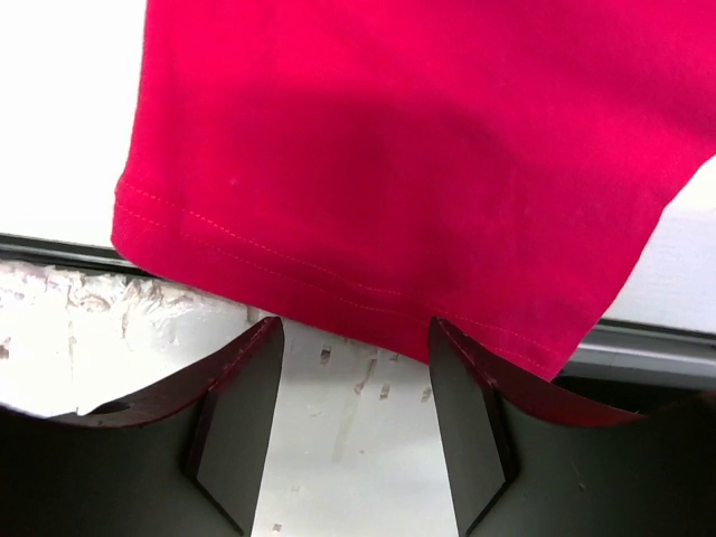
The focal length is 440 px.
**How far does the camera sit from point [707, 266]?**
17.2 cm

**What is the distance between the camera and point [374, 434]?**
18.6 cm

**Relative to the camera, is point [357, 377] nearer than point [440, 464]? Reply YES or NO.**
YES

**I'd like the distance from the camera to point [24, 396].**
15.8 cm

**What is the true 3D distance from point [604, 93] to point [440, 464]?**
16.2 cm

